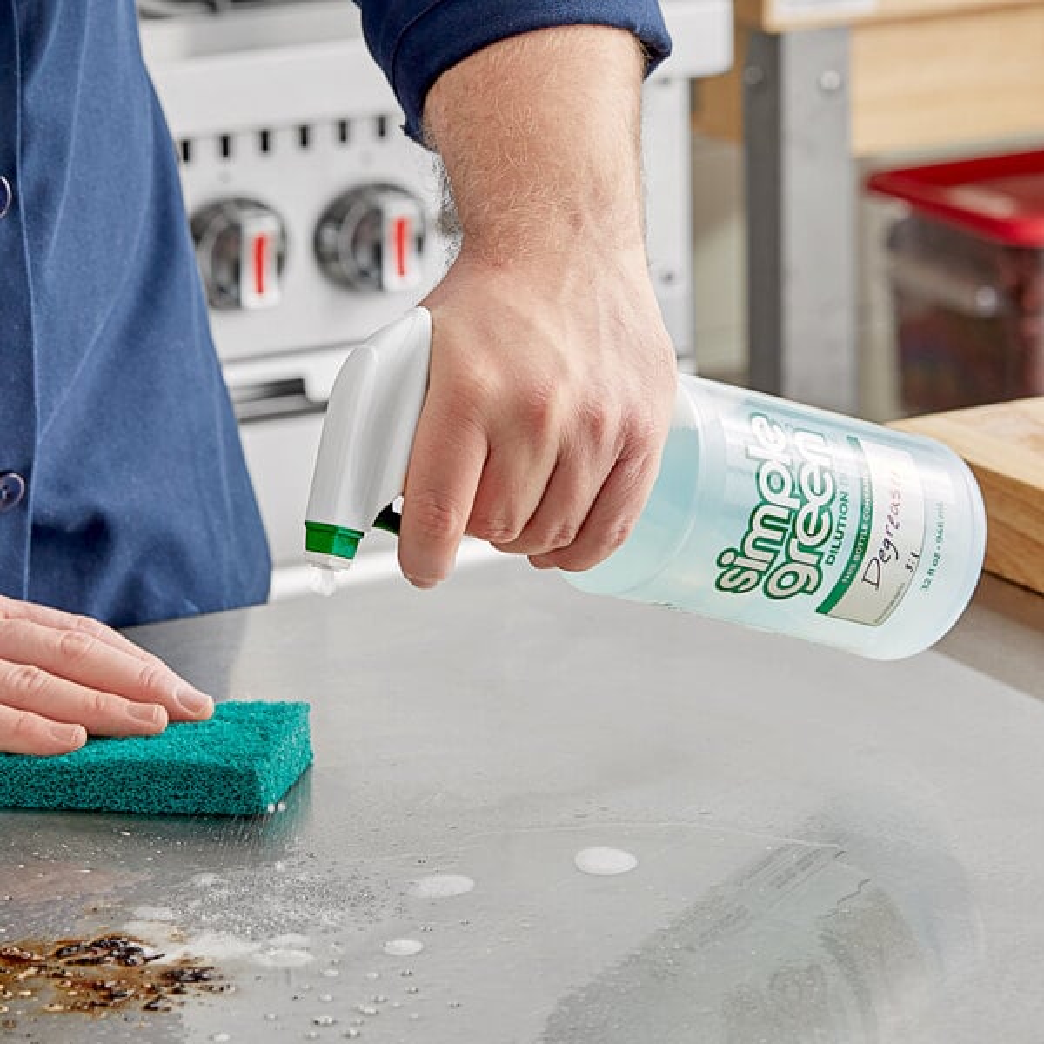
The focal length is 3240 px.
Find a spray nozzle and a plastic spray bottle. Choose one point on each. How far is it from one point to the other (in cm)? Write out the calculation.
Spray nozzle: at (368, 441), depth ≈ 122.8 cm
Plastic spray bottle: at (712, 507), depth ≈ 133.7 cm
Gap across the image ≈ 13.9 cm
Depth gap = 133.7 - 122.8 = 10.9 cm
Total distance = √(gap across the image² + depth gap²) = √(13.9² + 10.9²) = 17.7 cm
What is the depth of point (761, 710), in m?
1.422
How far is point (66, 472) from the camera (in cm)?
158.8
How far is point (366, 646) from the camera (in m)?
1.510
